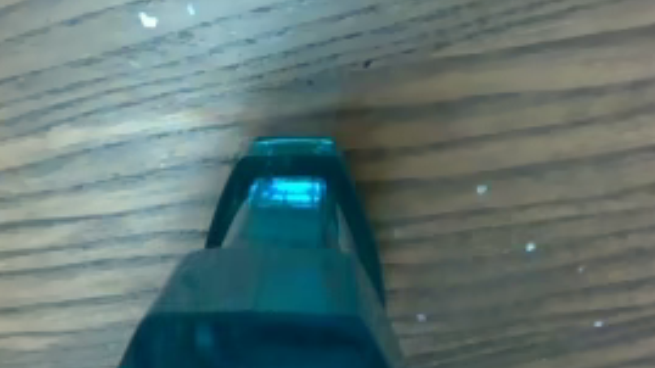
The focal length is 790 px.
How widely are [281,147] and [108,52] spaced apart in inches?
1.89

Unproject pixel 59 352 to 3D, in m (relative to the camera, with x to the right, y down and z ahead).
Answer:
(-0.070, 0.044, 0.200)

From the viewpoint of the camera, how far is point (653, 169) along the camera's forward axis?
0.196 metres

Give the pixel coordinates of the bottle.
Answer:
(252, 327)

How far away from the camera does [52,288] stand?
197 millimetres

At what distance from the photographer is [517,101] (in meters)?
0.192

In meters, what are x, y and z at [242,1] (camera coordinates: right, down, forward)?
(-0.021, -0.043, 0.186)

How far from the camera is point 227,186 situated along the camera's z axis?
188mm

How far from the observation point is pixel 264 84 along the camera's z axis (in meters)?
0.190

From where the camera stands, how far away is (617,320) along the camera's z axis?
0.665 feet

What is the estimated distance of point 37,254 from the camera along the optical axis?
0.196m

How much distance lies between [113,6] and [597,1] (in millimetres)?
113

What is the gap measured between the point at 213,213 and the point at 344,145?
3.6cm

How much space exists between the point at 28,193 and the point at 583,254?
13.8cm

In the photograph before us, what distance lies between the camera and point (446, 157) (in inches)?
7.65
